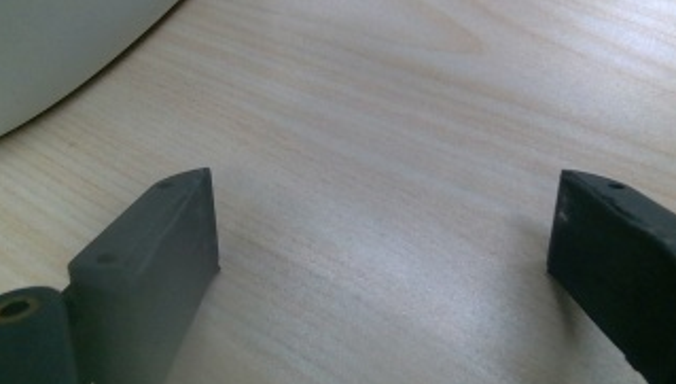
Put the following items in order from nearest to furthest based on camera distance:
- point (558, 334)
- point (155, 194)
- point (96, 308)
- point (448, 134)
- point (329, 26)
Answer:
point (96, 308), point (155, 194), point (558, 334), point (448, 134), point (329, 26)

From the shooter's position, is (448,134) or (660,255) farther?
(448,134)

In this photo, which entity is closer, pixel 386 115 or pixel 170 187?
pixel 170 187

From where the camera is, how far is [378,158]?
14.6 cm

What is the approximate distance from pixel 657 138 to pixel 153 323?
0.151 m

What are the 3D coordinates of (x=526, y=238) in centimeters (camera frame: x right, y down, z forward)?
(5.4, 1.3, 13.2)

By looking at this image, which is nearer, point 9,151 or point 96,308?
point 96,308

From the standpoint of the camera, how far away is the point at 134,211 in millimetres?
82

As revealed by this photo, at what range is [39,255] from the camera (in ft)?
0.464

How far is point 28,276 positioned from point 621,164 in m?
0.182

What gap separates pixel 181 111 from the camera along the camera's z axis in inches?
6.30

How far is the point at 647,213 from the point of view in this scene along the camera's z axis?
0.257ft

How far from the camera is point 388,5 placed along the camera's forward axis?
0.570ft

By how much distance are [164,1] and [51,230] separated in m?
0.097

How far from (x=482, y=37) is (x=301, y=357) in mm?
124

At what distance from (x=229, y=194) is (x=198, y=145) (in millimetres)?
22

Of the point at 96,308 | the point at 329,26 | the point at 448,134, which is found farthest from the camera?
the point at 329,26

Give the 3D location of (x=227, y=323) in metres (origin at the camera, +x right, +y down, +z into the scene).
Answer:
(-0.030, 0.036, 0.128)

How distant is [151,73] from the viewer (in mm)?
168

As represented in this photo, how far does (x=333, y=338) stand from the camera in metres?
0.124

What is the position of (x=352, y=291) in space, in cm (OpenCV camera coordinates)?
(0.4, 2.7, 12.9)

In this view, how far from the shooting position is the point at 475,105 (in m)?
0.152

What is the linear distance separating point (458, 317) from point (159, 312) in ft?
0.261
